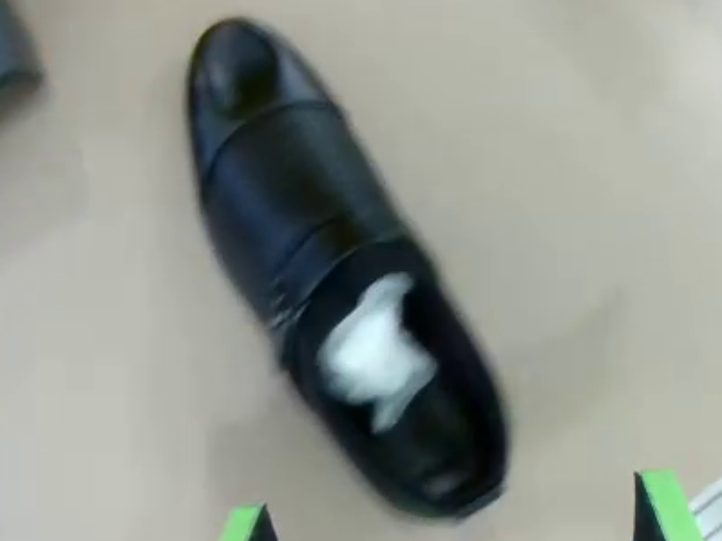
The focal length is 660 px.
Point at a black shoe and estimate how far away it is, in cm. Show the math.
Position in the image: (306, 230)
Edge pixels: (261, 316), (407, 231)
Size in pixels = √((407 − 261)² + (316 − 231)²) = 169 px
Actual size ≈ 7.5 cm
Depth = focal length × actual size ÷ size in pixels = 660 × 7.5 ÷ 169 = 29.3 cm
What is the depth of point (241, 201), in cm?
28.9
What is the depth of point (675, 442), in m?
0.392
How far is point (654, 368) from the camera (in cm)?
38.9
